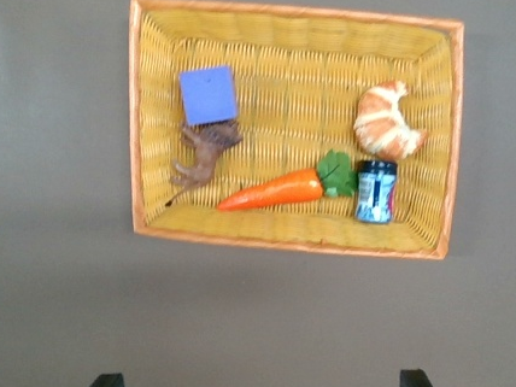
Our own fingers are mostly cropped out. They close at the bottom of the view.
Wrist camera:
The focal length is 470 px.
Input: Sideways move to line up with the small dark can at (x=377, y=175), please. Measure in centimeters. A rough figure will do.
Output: From here, 12 cm to the right.
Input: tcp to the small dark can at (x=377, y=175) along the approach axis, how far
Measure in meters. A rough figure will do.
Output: Looks like 0.43 m.
